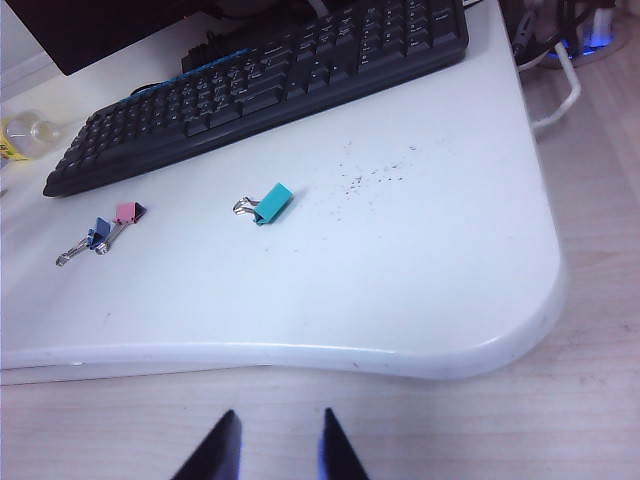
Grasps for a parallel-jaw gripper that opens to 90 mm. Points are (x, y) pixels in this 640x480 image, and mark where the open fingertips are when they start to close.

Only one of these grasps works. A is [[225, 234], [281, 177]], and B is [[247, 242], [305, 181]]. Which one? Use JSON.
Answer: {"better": "B", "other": "misses"}

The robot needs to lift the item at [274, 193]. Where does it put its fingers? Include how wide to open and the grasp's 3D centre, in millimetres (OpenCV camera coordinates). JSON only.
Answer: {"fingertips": [[256, 235], [294, 186]], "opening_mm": 45, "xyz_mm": [-32, -18, 287]}

